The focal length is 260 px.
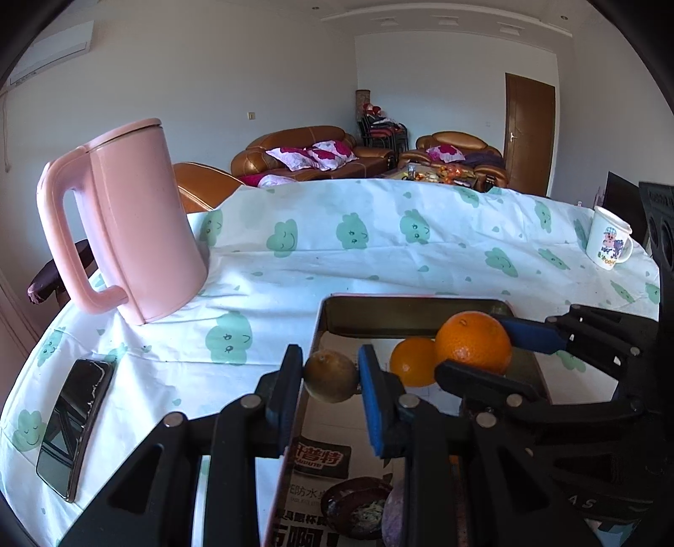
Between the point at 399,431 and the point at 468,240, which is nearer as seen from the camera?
the point at 399,431

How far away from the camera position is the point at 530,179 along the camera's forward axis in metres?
2.96

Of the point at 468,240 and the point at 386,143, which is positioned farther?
the point at 386,143

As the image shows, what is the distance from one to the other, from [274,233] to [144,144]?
214 mm

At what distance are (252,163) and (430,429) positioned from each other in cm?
257.5

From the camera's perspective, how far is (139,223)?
201 millimetres

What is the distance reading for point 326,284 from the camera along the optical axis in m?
0.26

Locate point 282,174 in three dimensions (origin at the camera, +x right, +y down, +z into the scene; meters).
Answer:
(-0.407, -0.977, 2.049)

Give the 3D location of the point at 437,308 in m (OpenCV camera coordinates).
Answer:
(0.082, 0.016, 0.185)

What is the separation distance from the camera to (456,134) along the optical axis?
10.001 ft

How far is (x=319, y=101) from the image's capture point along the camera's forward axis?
300.2 cm

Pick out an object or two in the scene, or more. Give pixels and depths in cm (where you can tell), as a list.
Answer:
- metal tray (405, 309): 19.2 cm
- black phone (74, 425)
- pink kettle (139, 236): 20.6 cm
- white printed mug (609, 244)
- small brownish-green fruit (332, 377): 10.9 cm

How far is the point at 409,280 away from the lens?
0.28 meters

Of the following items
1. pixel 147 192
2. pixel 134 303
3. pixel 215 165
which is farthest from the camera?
pixel 215 165

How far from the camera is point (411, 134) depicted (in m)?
3.67

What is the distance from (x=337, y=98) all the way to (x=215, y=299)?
428.3 centimetres

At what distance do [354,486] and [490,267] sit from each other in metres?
0.30

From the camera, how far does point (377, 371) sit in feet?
0.32
